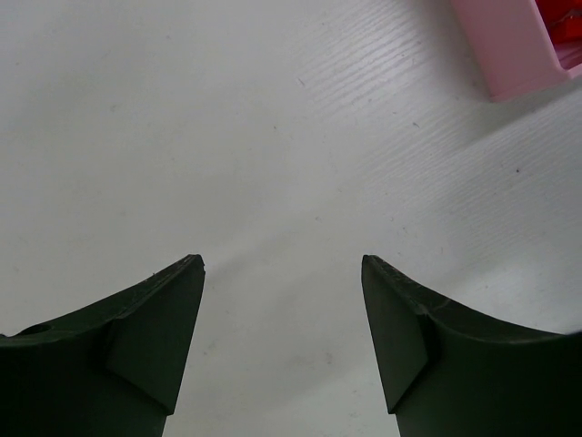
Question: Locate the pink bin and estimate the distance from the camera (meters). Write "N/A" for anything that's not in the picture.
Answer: (510, 45), 0.180 meters

